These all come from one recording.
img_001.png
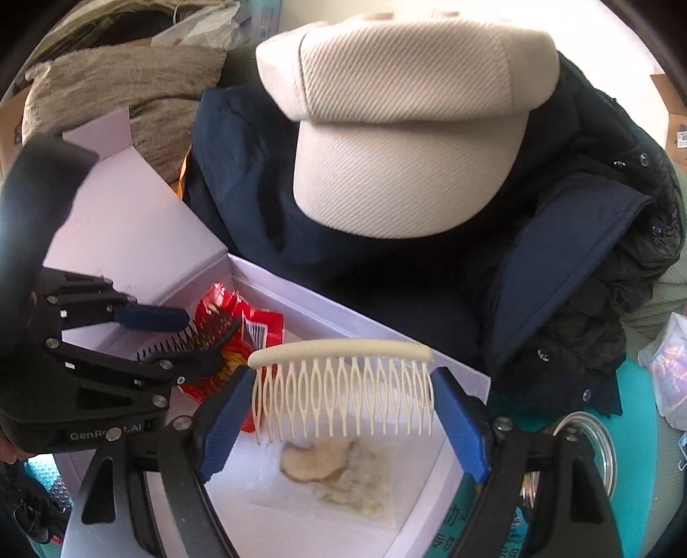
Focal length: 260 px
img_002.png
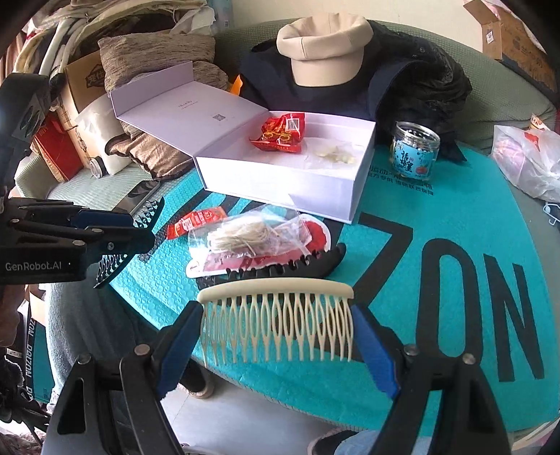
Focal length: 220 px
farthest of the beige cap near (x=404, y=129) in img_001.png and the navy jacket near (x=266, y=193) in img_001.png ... The navy jacket
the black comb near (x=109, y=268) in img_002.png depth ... 0.135 meters
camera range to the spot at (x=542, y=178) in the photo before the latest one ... 0.106 meters
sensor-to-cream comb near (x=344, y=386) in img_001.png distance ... 0.099 meters
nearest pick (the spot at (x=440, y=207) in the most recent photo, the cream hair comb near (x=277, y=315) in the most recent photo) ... The cream hair comb near (x=277, y=315) in the most recent photo
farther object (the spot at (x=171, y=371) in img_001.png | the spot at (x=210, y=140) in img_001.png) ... The spot at (x=210, y=140) in img_001.png
